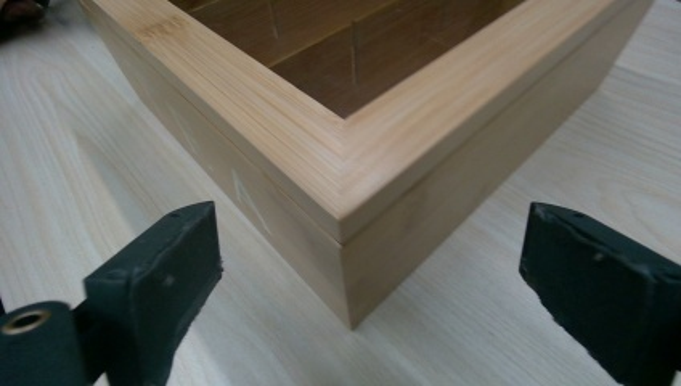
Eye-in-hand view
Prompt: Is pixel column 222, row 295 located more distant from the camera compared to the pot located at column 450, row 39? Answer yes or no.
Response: No pot in view, so I can't say.

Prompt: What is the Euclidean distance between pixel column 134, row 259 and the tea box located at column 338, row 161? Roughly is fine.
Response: 5 cm or so.

